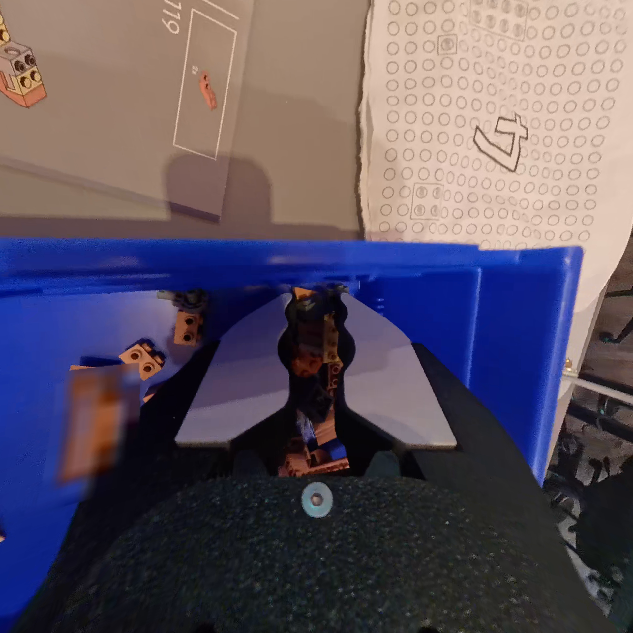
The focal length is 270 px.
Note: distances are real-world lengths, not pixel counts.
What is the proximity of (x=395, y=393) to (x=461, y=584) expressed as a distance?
0.040 meters

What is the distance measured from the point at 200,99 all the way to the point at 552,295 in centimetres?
15.5

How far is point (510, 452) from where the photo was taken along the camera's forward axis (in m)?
0.062

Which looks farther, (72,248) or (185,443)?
(185,443)

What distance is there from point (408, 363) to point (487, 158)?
13.3cm

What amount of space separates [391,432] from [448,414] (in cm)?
1.7

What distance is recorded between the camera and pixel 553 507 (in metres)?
1.812

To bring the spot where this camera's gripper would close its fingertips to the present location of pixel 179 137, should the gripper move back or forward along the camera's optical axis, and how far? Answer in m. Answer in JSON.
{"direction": "back", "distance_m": 0.024}

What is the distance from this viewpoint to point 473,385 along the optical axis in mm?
96

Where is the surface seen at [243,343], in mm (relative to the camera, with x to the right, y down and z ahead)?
(-26, 9, 93)

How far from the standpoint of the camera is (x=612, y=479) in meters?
1.250

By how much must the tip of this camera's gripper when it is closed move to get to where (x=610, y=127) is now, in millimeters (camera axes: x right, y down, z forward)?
(163, -95, 3)

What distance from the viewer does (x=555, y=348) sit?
0.073 m

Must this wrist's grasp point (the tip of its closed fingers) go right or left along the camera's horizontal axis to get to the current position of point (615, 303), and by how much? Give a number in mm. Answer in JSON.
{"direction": "right", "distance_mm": 1863}

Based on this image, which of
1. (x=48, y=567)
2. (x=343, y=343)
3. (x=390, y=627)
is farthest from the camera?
(x=48, y=567)

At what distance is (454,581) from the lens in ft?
0.134

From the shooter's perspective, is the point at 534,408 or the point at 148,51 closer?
the point at 534,408

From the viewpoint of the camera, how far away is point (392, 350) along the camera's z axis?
0.092m

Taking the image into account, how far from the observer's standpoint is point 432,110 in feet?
0.449

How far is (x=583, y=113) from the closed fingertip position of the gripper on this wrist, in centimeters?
17.9

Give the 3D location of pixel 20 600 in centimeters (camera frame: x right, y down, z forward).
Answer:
(-15.1, 14.5, 13.5)

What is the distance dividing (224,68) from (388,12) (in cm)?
8.7

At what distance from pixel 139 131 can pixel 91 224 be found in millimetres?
46

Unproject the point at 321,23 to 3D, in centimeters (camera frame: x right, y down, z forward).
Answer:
(0.3, -14.2, 12.9)

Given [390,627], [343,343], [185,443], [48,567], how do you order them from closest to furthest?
[390,627], [185,443], [343,343], [48,567]

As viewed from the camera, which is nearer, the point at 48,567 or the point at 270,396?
the point at 270,396

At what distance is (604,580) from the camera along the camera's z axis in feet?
7.229
